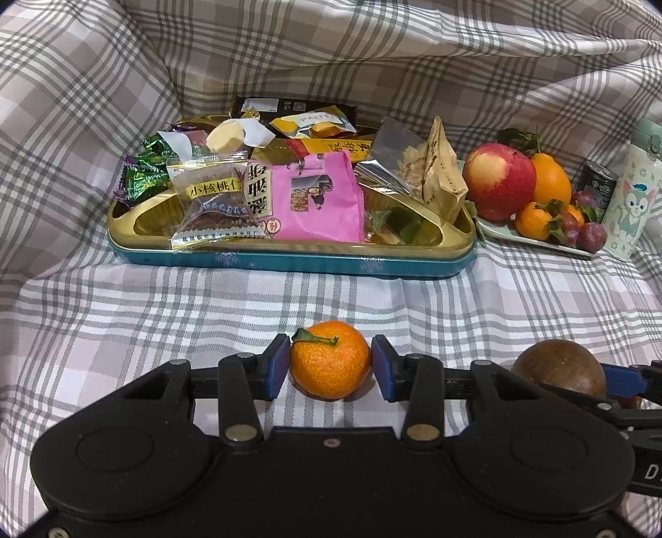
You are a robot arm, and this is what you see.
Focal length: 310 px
the checked cloth at pixel (206, 306) camera distance	191 mm
distant one of the snack tin at pixel (289, 260), the point at (533, 421)	the snack tin at pixel (289, 260)
distance camera to the mandarin at pixel (330, 359)	138 mm
farthest of the point at (192, 347) and the point at (192, 63)	the point at (192, 63)
estimated 3D distance, the snack tin at pixel (289, 260) to the point at (551, 284)	238 mm
